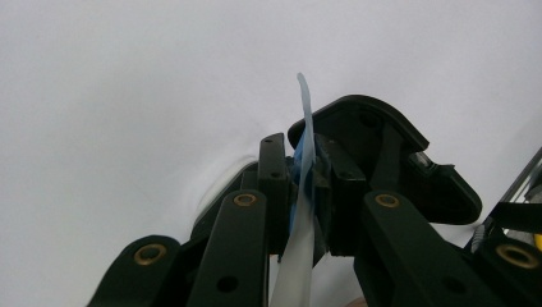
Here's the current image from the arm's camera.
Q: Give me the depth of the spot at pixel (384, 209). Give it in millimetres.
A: 70 mm
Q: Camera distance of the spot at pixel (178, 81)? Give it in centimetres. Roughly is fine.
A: 23 cm
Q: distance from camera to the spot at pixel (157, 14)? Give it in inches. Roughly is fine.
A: 9 in
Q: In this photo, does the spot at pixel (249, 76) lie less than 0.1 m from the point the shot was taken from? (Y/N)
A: N
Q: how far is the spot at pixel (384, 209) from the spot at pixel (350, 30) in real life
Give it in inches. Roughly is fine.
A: 9 in
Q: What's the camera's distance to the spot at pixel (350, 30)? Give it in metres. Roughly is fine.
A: 0.26 m
